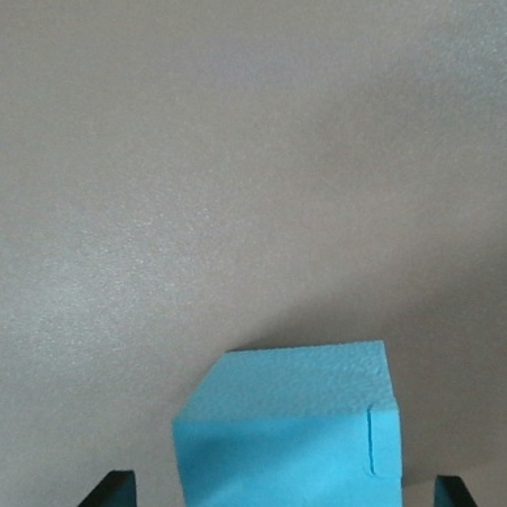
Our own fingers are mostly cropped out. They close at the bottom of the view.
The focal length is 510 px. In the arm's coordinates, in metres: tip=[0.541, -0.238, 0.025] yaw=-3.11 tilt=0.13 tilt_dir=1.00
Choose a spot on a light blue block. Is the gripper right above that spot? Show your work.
Light blue block: at (289, 431)
Going straight down, the gripper lands at: (285, 501)
Offset right in the image ≈ 0.006 m
Offset up in the image ≈ 0.038 m
Image right, in the arm's axes = (cos(yaw), sin(yaw)) = (cos(-3.11), sin(-3.11)) = (-1.000, -0.032)
Image up, in the arm's axes = (-sin(yaw), cos(yaw)) = (0.032, -1.000)
Move = offset right * image right + offset up * image up = 0.006 * (-1.000, -0.032) + 0.038 * (0.032, -1.000) = (-0.005, -0.038) m
Goal = tip + move = (0.541, -0.238) + (-0.005, -0.038) = (0.536, -0.276) m
Distance to move = sqrt((-0.005)^2 + (-0.038)^2) = 0.038 m
Lined up (within 0.02 m)? 0.038 >= 0.02, so no
